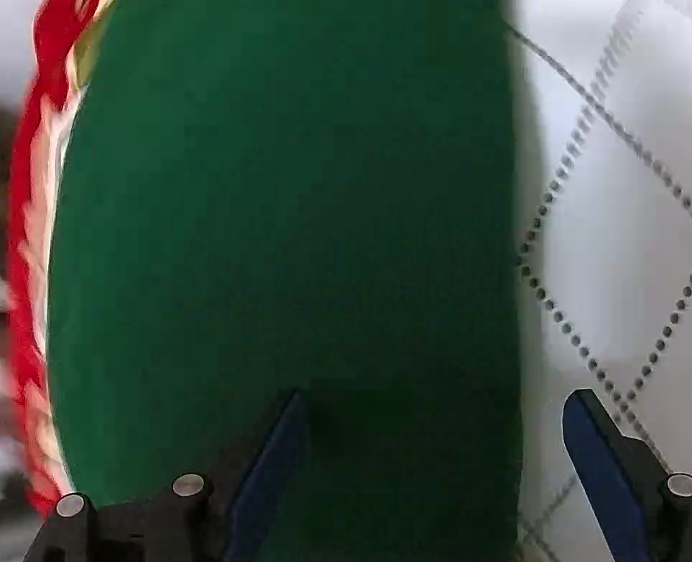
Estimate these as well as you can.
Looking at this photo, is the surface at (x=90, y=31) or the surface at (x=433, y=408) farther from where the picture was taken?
surface at (x=90, y=31)

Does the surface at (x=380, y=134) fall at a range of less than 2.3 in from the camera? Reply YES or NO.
NO.

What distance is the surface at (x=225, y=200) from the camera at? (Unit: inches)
5.1

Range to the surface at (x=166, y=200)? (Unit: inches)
5.3

